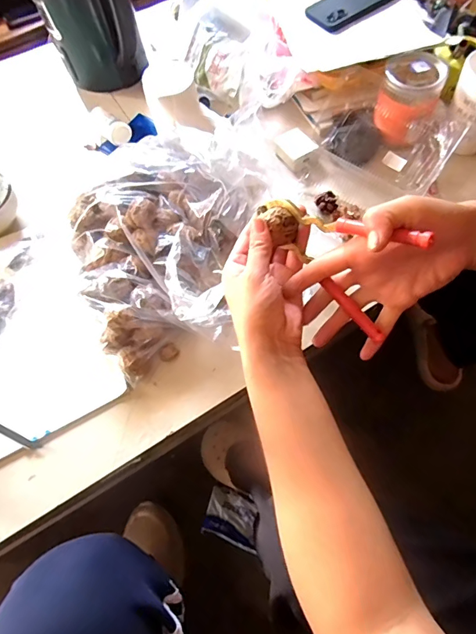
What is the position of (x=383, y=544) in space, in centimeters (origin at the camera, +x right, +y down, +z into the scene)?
(10.8, 16.5, 30.8)

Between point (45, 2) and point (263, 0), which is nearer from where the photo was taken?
point (45, 2)

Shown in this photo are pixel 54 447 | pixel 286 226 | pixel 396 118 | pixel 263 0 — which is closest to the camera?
pixel 286 226

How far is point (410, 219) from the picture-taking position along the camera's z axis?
0.967ft

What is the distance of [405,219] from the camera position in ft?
0.968

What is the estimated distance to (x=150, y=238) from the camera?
488mm

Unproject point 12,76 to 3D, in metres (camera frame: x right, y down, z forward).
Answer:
(-0.425, -0.457, 0.758)

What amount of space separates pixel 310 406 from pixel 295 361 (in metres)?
0.038

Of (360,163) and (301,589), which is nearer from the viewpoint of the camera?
(301,589)

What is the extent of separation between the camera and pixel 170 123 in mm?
520

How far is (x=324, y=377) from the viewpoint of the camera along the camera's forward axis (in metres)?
0.936

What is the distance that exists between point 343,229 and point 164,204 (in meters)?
0.252

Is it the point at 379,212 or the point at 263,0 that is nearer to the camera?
the point at 379,212

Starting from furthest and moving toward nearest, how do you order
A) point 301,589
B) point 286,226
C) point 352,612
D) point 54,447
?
point 54,447 → point 286,226 → point 301,589 → point 352,612

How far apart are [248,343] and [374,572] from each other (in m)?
0.181

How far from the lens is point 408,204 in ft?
0.959

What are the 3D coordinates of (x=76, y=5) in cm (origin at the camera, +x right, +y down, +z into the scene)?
(-23.8, -46.2, 57.8)

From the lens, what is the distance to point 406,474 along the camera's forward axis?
89.3 centimetres

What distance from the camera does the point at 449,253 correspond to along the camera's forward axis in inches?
12.66

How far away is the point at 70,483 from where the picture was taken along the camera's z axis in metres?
0.445

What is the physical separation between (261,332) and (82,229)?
30.3cm

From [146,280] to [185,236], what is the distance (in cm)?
6.8

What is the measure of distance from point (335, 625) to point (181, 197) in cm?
43.8
